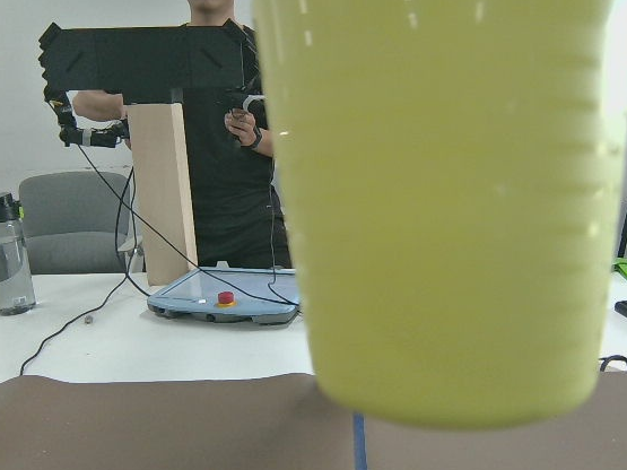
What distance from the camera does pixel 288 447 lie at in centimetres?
46.3

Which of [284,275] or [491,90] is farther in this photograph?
[284,275]

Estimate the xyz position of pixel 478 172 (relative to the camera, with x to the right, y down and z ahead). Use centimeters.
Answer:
(4.9, -1.9, 15.6)

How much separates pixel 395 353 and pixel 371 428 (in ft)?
1.105

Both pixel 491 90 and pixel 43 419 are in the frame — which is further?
pixel 43 419

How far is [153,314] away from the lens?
1.034 metres

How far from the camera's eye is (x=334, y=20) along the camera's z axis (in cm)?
16.0

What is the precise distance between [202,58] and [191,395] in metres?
0.738

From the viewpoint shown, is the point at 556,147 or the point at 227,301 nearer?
the point at 556,147

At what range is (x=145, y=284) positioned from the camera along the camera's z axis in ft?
3.932

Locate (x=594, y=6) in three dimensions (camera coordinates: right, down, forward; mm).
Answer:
(82, -67, 150)

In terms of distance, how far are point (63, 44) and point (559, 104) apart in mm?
1121

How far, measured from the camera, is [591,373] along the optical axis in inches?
7.49

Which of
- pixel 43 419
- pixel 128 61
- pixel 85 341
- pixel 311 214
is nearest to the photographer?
pixel 311 214

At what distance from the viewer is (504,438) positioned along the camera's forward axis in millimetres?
460

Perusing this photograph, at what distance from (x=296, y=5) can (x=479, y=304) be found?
112mm

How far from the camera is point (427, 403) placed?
0.178 m

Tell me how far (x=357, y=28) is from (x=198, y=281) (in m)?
1.004

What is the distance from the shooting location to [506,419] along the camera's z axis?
0.176 meters

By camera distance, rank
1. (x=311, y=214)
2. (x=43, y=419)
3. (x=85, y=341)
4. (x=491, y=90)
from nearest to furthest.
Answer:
(x=491, y=90) → (x=311, y=214) → (x=43, y=419) → (x=85, y=341)

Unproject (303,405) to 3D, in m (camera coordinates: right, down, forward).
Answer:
(-0.010, 0.170, 0.526)

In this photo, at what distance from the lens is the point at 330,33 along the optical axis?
6.37 inches

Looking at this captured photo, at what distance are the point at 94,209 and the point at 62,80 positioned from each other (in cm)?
108.0
